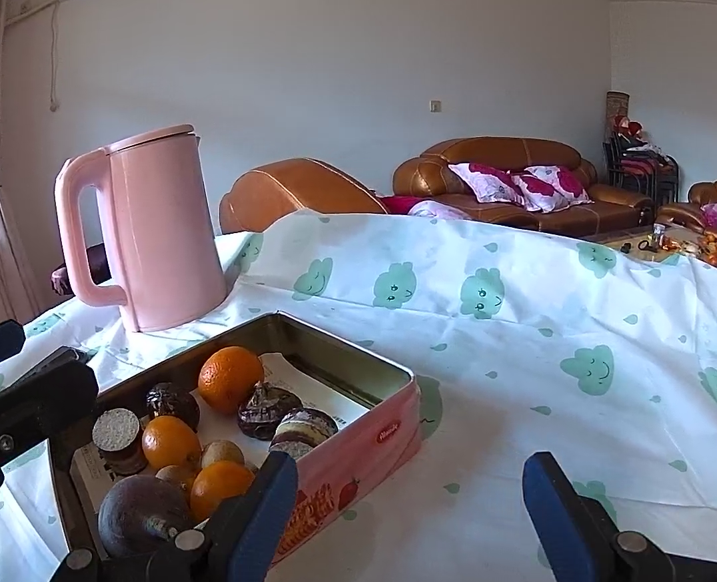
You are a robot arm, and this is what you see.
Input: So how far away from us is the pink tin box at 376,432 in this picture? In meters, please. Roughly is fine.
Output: 0.19 m
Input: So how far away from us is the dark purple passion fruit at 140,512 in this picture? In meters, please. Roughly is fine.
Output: 0.14 m
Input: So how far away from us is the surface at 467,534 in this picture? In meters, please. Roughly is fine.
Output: 0.17 m
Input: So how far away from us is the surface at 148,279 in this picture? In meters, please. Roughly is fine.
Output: 0.41 m
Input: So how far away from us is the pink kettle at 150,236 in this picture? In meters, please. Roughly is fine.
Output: 0.40 m
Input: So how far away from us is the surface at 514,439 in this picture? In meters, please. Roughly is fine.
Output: 0.22 m
